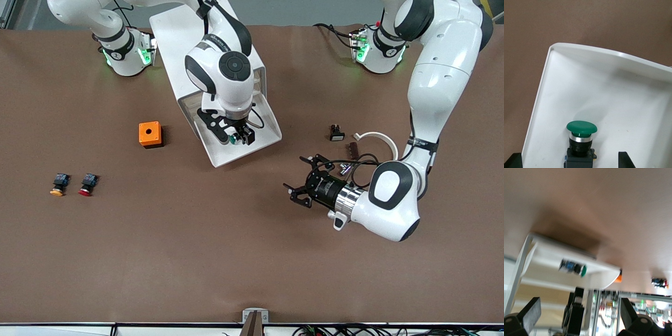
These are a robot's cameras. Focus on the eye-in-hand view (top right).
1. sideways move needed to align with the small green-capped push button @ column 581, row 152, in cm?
About 1.1 centimetres to the right.
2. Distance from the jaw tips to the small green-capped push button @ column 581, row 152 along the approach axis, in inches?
I'd say 1.5 inches.
